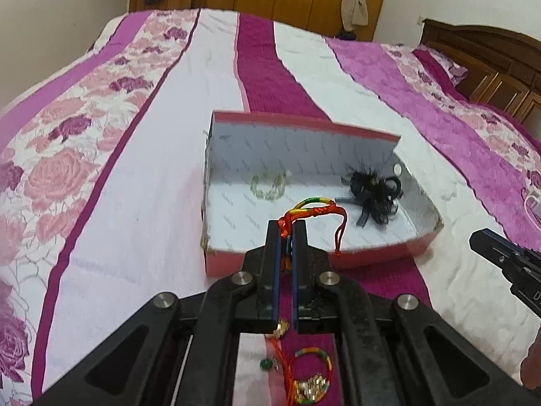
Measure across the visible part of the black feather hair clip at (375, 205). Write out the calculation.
True size ~ 7.1 cm
Edge pixels: (373, 171), (377, 224)
Size in pixels = sqrt((377 - 373)**2 + (224 - 171)**2) = 53 px
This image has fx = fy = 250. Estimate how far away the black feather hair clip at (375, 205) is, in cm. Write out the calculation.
Depth = focal length * true size / size in pixels = 250 * 7.1 / 53 = 33.5 cm
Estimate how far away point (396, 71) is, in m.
1.18
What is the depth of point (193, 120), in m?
0.42
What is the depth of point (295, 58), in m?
0.98
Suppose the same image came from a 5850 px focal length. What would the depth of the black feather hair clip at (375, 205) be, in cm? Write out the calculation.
Depth = focal length * true size / size in pixels = 5850 * 7.1 / 53 = 783.7 cm
